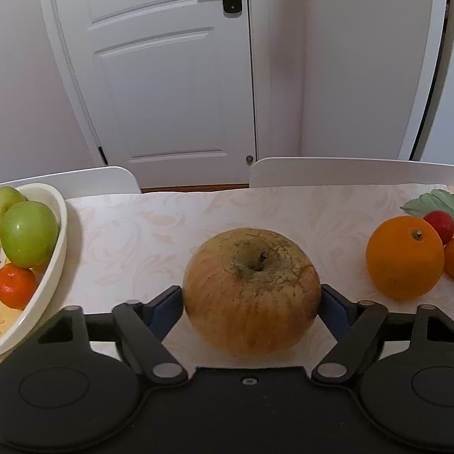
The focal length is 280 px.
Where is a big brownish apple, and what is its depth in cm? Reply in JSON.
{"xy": [252, 292], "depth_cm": 11.7}
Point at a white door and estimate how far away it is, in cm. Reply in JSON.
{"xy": [164, 73], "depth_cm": 95.3}
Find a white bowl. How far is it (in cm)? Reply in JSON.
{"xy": [50, 263], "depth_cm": 16.8}
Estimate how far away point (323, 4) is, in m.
0.521
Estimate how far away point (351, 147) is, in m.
0.498
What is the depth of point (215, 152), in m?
1.258
